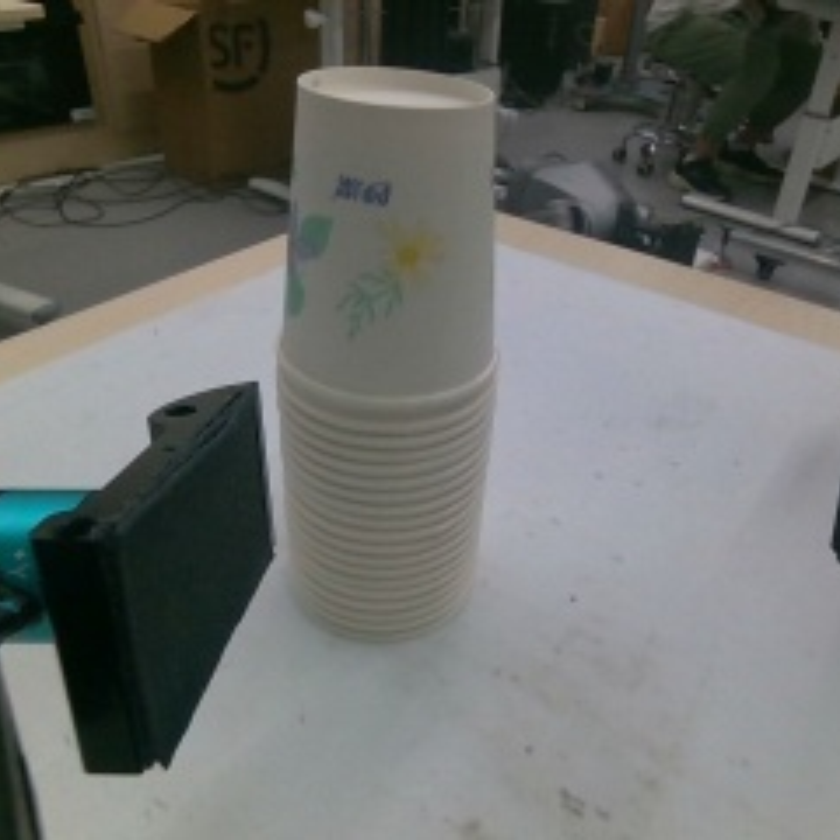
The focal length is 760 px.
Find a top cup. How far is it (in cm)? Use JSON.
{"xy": [386, 334], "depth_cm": 21.1}
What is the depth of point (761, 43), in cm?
262.1
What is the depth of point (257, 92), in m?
2.39
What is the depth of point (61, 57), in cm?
232.7
